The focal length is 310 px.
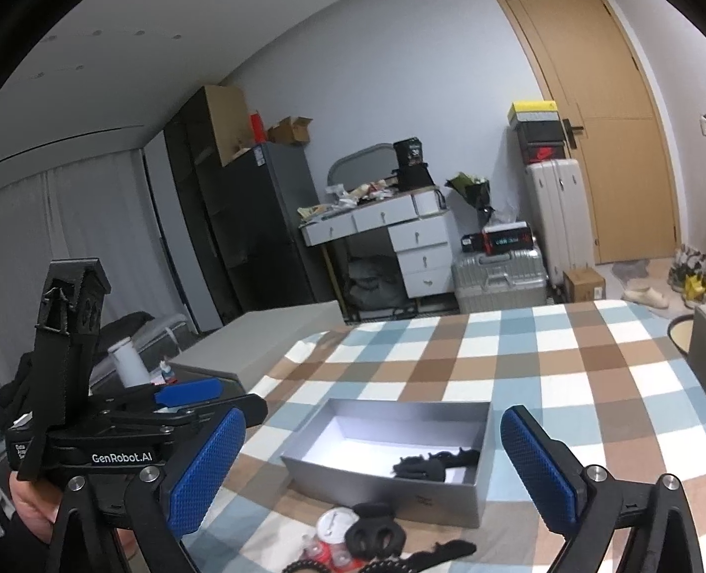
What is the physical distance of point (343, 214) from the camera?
6.309 ft

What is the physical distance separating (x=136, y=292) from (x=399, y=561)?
143.33 inches

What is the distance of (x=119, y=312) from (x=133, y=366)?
2.287 m

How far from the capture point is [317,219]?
6.735ft

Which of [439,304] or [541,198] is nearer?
[541,198]

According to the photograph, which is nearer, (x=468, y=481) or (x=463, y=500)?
(x=463, y=500)

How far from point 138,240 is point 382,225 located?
2.829m

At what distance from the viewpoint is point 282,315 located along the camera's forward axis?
0.856 m

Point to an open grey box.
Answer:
(315, 464)

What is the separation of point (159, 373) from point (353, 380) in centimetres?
100.3

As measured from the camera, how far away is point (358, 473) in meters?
0.207

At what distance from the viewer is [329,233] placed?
2019 mm

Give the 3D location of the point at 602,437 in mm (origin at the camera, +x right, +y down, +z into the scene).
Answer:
(242, 141, 197)

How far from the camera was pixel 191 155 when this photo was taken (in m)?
2.414

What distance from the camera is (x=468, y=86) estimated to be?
1.686 meters

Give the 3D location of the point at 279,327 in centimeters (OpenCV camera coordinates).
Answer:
(-18.4, 9.9, 74.6)

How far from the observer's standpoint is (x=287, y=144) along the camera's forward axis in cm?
225.4

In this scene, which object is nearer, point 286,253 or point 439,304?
point 439,304
